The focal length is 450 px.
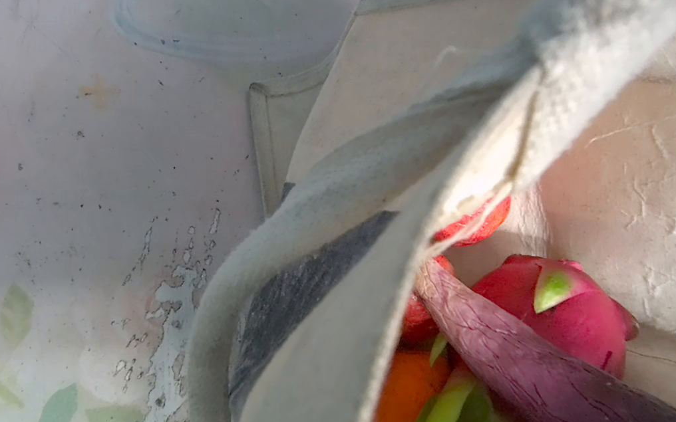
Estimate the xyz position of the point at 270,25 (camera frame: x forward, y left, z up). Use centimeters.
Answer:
(34.5, 5.5, 13.4)

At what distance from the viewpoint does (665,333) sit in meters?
0.277

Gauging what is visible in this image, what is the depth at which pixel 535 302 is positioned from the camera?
236 mm

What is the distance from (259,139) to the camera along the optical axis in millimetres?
316

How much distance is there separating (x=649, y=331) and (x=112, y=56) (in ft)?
1.214

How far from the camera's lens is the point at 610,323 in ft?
0.803

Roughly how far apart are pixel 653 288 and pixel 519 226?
76 mm

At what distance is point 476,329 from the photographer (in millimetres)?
208

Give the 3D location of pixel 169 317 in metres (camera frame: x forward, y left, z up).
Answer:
(0.263, 0.104, -0.061)

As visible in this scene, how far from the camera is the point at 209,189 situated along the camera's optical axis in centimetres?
29.2

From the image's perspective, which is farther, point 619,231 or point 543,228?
point 543,228

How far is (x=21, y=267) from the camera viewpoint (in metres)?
0.234

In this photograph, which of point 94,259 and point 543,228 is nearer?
point 94,259

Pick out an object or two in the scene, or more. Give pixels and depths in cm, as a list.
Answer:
- pink dragon fruit (567, 312): 23.5 cm

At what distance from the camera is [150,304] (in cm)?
26.0

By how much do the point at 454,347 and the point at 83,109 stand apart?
253 millimetres

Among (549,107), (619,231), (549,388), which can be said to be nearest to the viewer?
(549,107)

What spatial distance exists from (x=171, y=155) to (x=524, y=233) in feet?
0.783
